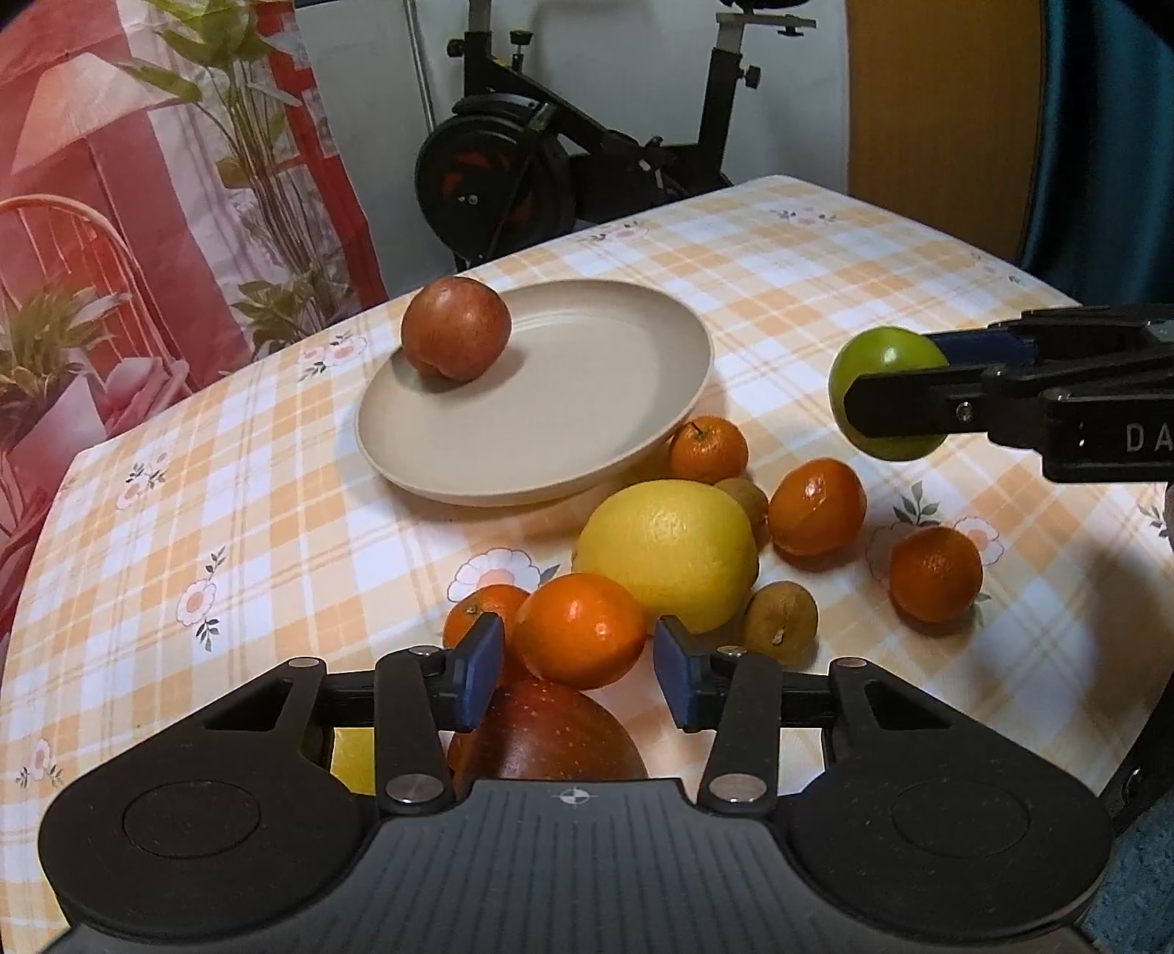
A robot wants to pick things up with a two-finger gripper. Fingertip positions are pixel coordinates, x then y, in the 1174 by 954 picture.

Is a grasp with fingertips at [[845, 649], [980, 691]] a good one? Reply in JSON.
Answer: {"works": false, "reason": "misses"}

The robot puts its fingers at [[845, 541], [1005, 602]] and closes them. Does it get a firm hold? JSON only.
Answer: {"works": true}

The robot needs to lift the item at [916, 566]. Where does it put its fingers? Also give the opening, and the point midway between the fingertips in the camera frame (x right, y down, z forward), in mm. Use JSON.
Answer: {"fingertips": [[867, 547], [984, 630]], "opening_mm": 61, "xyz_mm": [136, 35, 180]}

